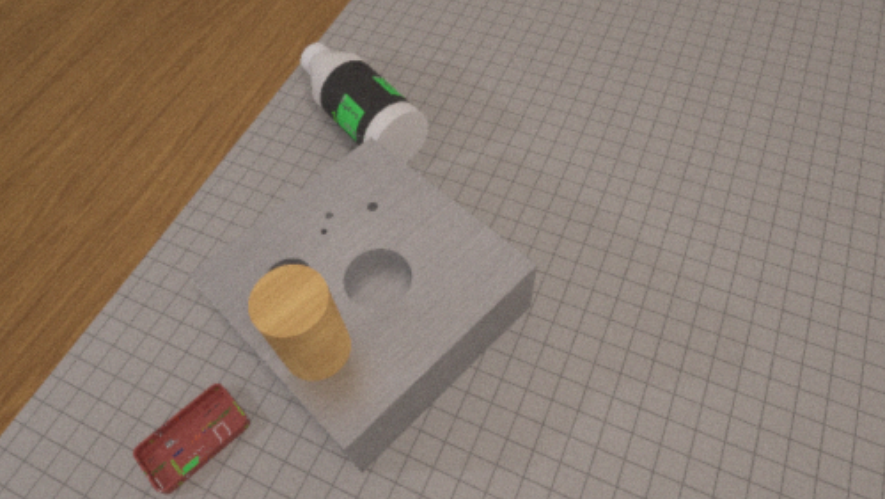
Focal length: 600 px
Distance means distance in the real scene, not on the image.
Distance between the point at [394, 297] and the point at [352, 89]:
0.20 m
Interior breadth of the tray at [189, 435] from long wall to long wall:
0.04 m
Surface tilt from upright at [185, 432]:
89°
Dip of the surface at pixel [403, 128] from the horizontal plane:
90°
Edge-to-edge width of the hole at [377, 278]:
0.05 m
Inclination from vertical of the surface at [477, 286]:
90°
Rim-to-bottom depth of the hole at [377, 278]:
0.02 m
